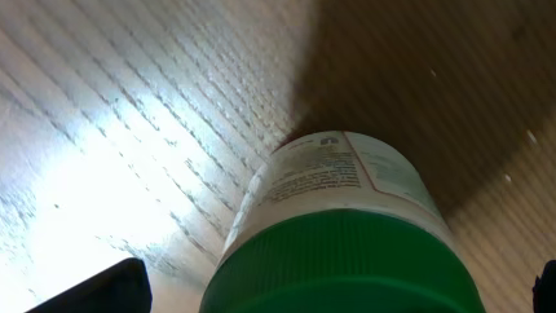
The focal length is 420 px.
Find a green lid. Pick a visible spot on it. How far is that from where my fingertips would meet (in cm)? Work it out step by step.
Where the fingertips would meet: pixel (334, 283), depth ≈ 9.5 cm
Green lid: pixel (343, 290), depth ≈ 7.1 cm
Forward = object depth − fingertip depth = 7.1 − 9.5 = -2.4 cm
Right of the fingertips ≈ 0.2 cm
Down from the fingertips ≈ -0.7 cm
Straight-line distance = √(forward² + right² + down²) = √((-2.4)² + 0.2² + (-0.7)²) = 2.5 cm
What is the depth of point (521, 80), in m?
0.145
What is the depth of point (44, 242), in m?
0.159
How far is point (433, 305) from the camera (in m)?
0.073
